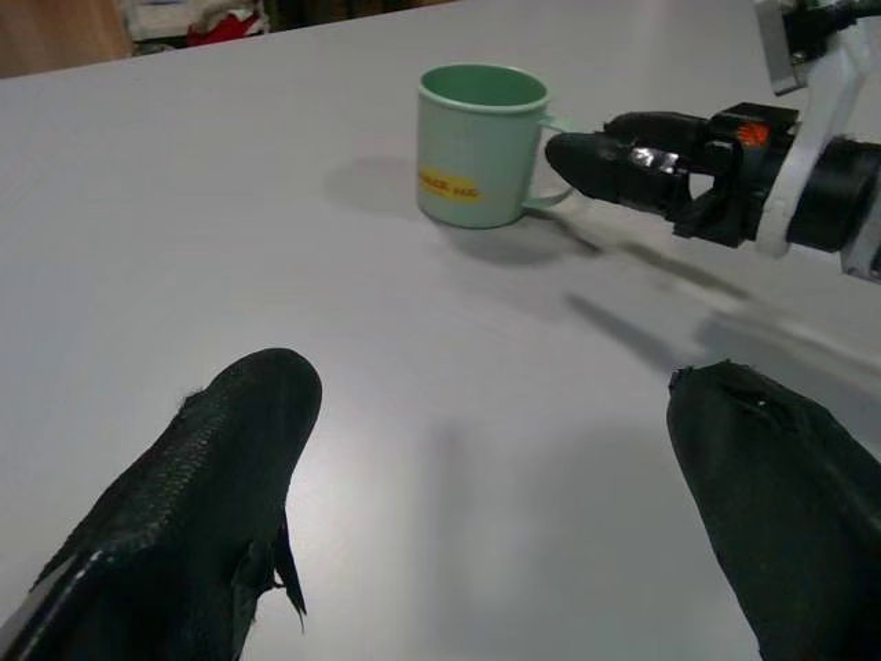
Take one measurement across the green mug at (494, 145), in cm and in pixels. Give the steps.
Actual span ≈ 10.5 cm
Edge pixels: (494, 65), (494, 226)
Span in pixels = 226 - 65 = 161 px
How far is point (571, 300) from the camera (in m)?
0.30
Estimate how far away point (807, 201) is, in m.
0.23
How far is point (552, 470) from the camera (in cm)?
22.2
